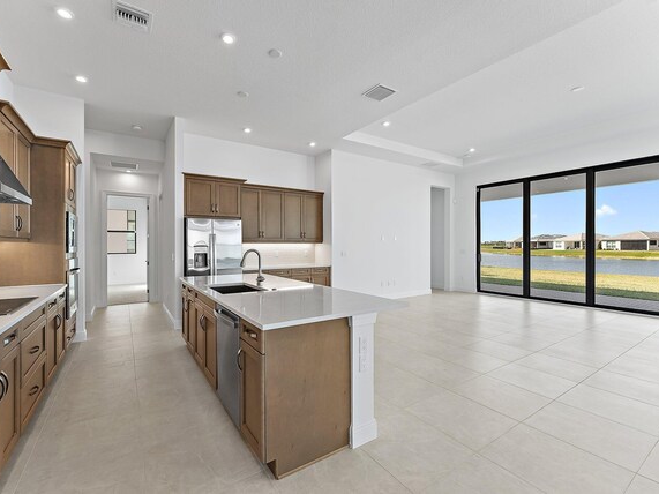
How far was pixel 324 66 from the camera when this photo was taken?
339 cm

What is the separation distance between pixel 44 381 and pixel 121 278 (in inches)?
311

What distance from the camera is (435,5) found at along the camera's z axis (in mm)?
2547

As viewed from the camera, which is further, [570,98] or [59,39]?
[570,98]

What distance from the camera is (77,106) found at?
3.97m

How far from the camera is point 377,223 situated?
287 inches

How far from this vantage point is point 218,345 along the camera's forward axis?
241cm

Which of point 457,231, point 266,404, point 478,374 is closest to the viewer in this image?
point 266,404

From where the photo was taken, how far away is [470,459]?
1924 millimetres

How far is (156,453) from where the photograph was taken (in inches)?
75.5

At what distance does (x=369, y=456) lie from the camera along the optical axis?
1.93 meters

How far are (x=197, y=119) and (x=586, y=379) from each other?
5779 millimetres

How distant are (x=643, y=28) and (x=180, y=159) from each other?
5.58m

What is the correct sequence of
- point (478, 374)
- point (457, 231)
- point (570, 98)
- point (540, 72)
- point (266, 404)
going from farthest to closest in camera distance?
1. point (457, 231)
2. point (570, 98)
3. point (540, 72)
4. point (478, 374)
5. point (266, 404)

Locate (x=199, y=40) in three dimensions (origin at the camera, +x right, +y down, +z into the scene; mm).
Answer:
(-1237, -1946, 2904)

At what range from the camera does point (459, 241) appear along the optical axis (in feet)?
28.5

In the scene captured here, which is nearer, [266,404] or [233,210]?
[266,404]

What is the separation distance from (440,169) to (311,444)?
7.77 meters

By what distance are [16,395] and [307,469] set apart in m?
1.83

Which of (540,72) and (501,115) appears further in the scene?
(501,115)

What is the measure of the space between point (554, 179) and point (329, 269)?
523 cm

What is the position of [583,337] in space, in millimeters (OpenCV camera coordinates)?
(3422, 1226, 4413)

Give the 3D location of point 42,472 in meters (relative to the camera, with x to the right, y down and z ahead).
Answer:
(-1.64, 1.28, 1.71)
